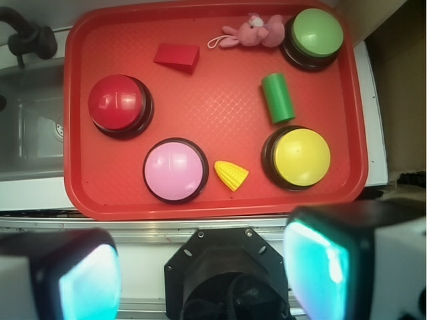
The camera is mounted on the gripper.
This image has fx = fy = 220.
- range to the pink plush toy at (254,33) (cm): 28.2
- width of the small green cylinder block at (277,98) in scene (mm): 30
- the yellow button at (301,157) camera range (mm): 262
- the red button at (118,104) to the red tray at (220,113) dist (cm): 13.2
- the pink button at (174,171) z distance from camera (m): 0.263
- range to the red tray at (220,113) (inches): 11.9
